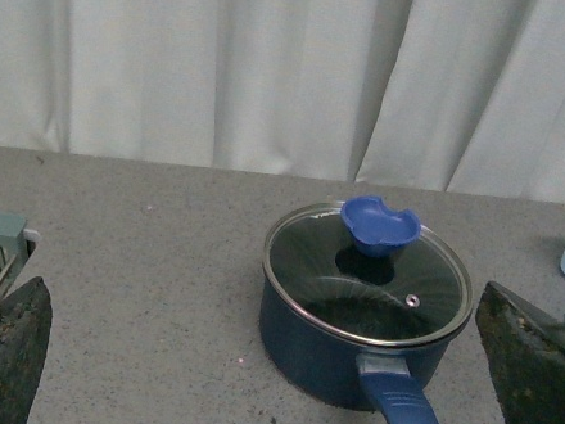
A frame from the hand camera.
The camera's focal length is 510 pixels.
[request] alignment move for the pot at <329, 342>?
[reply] Right: 7.5cm; down: 20.5cm.
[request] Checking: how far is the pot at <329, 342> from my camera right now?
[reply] 37.1cm.
